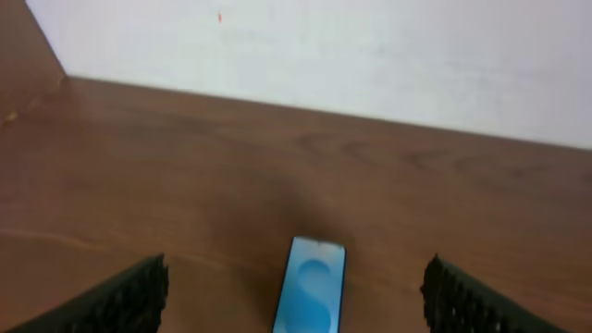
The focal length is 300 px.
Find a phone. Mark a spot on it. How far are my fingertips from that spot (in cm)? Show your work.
Where the fingertips would meet: at (295, 273), depth ≈ 9.5 cm
Phone: at (312, 295), depth ≈ 36.4 cm
Forward = object depth - fingertip depth = 36.4 - 9.5 = 26.9 cm
Right of the fingertips ≈ 1.8 cm
Down from the fingertips ≈ 12.3 cm
Total distance = √(forward² + right² + down²) = √(26.9² + 1.8² + 12.3²) = 29.6 cm
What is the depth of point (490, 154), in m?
0.574
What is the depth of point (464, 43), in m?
0.486
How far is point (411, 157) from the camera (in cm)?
55.0
